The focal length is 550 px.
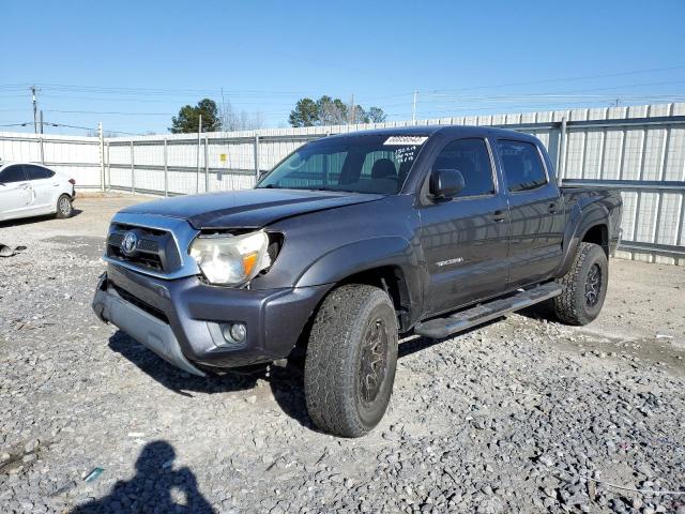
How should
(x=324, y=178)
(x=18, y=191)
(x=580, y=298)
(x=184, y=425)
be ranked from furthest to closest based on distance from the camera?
1. (x=18, y=191)
2. (x=580, y=298)
3. (x=324, y=178)
4. (x=184, y=425)

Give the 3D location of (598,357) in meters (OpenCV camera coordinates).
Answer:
(2.29, 0.89, 4.88)

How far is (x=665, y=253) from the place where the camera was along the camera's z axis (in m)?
9.48

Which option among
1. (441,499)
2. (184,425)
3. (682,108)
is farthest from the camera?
(682,108)

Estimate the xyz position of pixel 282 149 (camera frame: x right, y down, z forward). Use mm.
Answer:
(-1795, -3193, 16203)

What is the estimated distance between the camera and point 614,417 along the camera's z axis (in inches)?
143

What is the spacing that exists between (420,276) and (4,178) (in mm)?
12623

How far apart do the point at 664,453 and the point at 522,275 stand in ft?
6.37

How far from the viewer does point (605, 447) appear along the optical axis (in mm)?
3246

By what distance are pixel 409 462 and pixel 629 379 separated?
2.30 metres

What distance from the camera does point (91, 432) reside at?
3.36 metres

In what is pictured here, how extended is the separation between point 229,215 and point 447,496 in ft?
6.20

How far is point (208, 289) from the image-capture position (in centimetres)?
295

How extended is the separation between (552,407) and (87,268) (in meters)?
7.09

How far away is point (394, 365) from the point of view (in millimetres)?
3527

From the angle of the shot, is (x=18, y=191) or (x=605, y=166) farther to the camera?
(x=18, y=191)

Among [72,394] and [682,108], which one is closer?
[72,394]

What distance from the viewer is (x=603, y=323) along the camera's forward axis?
6012mm

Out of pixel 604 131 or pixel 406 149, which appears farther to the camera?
pixel 604 131

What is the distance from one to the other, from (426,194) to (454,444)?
165 cm

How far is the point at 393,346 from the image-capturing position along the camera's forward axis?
3494 millimetres

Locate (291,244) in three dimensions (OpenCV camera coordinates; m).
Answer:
(-0.28, -0.07, 2.97)

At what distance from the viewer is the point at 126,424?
347 centimetres
